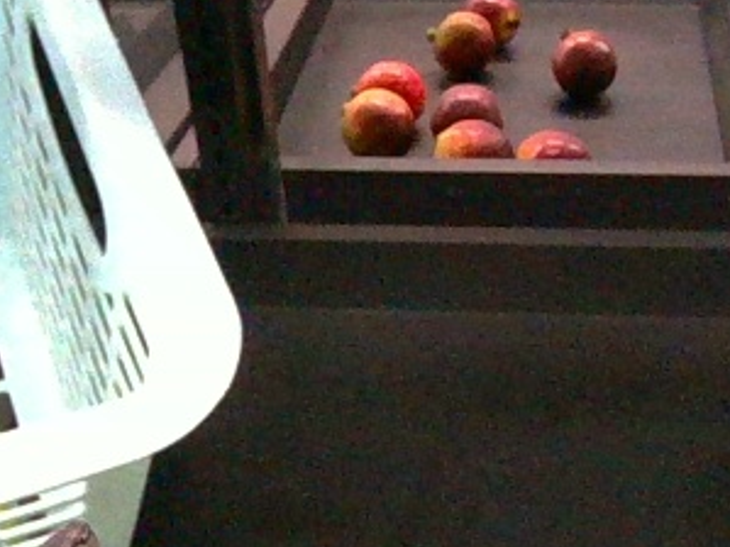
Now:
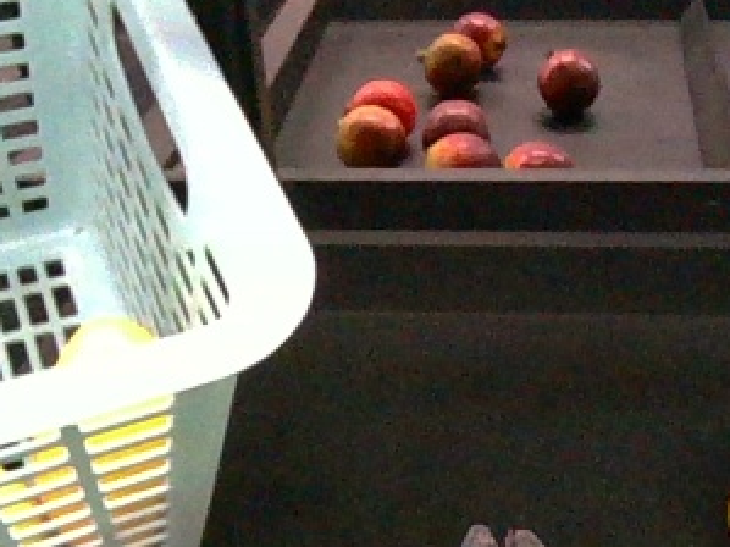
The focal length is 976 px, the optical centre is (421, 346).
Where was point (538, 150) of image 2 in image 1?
[553, 139]
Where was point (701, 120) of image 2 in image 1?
[722, 106]
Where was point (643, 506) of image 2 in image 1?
[662, 529]
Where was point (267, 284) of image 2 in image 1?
moved
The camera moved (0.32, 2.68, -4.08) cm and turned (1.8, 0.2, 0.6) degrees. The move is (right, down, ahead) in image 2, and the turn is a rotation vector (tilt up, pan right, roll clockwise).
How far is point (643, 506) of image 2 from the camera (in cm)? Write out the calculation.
In image 1: (662, 529)
Lens distortion: small
Without the rotation = (662, 529) rotated by (-1.8, -0.2, -0.6) degrees = (662, 558)
Parallax in y = 558 - 506 = 52 px
Pixels from centre = 558 - 346 = 212 px
Depth = (focal length × move down - pixels from centre × move ahead) / parallax = (976 × 2.68 - 212 × (-4.08)) / 52 = (2615.68 - (-864.96)) / 52 = 3480.64 / 52 = 66.9 cm
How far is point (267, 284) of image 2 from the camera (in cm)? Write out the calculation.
In image 1: it moved, so can't triangulate
Depth ≈ 25.2 cm
